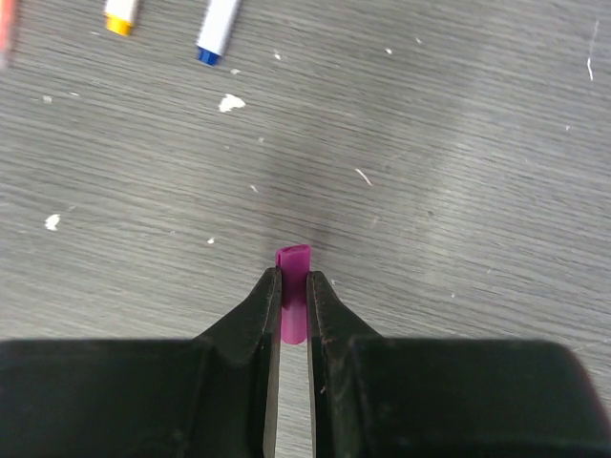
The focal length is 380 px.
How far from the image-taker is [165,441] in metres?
0.03

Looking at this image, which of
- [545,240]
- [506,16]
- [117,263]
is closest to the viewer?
[506,16]

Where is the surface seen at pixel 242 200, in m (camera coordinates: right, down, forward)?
(-0.026, -0.015, 0.171)

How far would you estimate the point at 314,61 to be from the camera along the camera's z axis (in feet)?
0.50

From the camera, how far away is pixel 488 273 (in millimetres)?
171

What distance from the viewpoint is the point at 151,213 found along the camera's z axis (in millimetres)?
176

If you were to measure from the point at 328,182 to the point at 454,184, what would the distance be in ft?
0.18

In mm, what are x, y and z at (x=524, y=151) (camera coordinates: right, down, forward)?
(94, -34, 155)

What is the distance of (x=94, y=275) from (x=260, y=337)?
144 millimetres

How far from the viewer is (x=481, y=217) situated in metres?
0.16

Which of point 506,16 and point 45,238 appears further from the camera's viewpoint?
point 45,238

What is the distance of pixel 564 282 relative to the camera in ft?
0.56

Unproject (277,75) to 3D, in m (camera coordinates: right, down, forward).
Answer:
(-0.010, -0.065, 0.154)

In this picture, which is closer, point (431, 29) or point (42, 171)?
point (431, 29)

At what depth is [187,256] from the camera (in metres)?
0.18

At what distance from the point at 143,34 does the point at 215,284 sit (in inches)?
4.50

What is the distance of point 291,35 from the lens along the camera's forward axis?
0.491 ft

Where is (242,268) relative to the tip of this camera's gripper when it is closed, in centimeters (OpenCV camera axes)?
(-2.6, -0.1, 3.1)

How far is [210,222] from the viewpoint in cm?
17.5

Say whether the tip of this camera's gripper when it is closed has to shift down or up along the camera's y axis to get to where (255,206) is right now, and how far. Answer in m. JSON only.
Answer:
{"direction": "up", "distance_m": 0.030}

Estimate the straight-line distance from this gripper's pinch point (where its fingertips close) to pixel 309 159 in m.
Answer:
0.05

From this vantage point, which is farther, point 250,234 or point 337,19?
point 250,234

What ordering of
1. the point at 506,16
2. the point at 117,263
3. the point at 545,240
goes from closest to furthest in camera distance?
the point at 506,16
the point at 545,240
the point at 117,263

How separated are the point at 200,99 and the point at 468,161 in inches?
4.60

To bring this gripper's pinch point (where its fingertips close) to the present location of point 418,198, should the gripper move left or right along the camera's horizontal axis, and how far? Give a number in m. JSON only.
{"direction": "right", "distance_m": 0.054}

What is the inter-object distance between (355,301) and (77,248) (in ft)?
0.46

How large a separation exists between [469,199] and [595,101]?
60 mm
